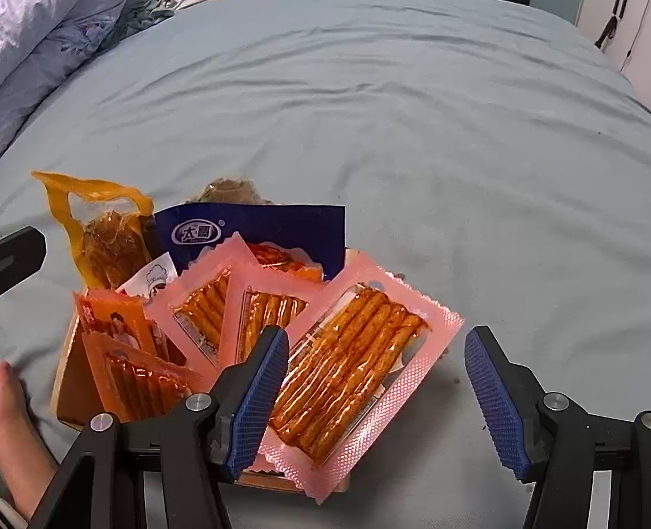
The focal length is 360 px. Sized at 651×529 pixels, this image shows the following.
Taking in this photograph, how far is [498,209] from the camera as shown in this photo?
0.29 metres

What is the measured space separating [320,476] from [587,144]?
0.44 meters

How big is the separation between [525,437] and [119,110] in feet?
2.01

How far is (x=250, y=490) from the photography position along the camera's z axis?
18.4 cm

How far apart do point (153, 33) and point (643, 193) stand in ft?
3.48

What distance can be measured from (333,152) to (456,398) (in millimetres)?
257

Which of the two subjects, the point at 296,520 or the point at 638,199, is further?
the point at 638,199

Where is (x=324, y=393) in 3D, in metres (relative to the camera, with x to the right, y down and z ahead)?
(-0.002, 0.058, 0.154)

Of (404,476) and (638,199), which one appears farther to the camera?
(638,199)

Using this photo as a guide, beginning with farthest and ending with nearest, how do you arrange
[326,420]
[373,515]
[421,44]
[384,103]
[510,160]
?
[421,44], [384,103], [510,160], [373,515], [326,420]

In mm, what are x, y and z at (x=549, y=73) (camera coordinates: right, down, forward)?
(358, -313, 439)

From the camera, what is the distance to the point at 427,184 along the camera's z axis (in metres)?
0.31

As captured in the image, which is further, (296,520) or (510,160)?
(510,160)

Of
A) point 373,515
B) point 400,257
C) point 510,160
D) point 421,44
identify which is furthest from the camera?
point 421,44

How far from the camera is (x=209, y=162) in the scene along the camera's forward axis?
0.36 m

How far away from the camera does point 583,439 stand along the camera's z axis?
57 millimetres

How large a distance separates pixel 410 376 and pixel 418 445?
7.3 centimetres

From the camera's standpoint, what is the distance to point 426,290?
0.841 ft

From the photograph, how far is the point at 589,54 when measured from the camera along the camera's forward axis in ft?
1.66

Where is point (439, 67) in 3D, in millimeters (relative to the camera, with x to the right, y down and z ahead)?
(159, -287, 447)

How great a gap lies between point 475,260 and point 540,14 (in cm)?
90.4

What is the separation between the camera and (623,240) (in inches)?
10.05

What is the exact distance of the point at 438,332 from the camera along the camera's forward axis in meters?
0.17
